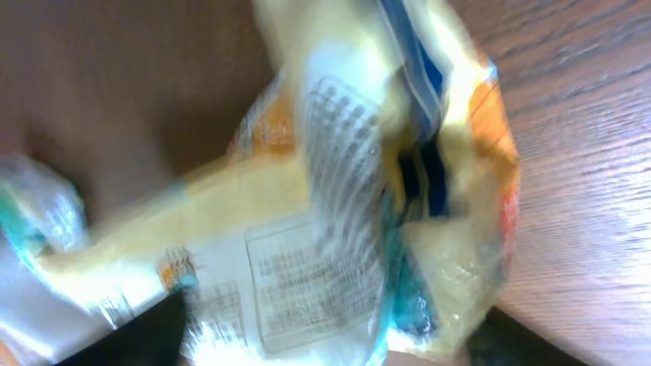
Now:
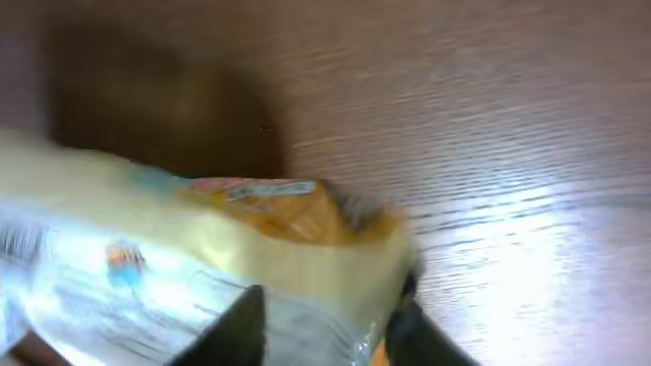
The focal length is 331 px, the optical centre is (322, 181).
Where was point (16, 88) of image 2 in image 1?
[23, 51]
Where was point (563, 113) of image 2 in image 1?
out of view
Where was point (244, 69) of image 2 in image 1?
out of view
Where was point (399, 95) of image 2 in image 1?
out of view
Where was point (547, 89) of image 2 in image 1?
out of view
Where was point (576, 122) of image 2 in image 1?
out of view
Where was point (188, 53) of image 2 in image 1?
out of view
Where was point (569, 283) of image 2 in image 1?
out of view
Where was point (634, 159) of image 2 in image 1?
out of view
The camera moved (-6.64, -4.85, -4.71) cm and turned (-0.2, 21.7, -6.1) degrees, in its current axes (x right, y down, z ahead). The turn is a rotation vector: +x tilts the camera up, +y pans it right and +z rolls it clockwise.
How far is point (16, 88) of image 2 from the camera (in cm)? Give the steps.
In image 1: (23, 51)
Lens distortion: small
Corrected for the turn = (23, 51) rotated by (0.2, -21.7, 6.1) degrees = (-317, -98)
Shift in x = -317 - 16 = -333 px
Pixels from centre = -317 - 322 = -639 px
Depth = (focal length * move right - pixels from centre * move ahead) / shift = (331 * (-6.64) - (-639) * (-4.71)) / (-333) = (-2197.84 - 3009.69) / (-333) = -5207.53 / (-333) = 15.6 cm
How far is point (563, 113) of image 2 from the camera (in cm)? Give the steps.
In image 1: out of view, so can't triangulate
Estimated depth ≈ 14.9 cm
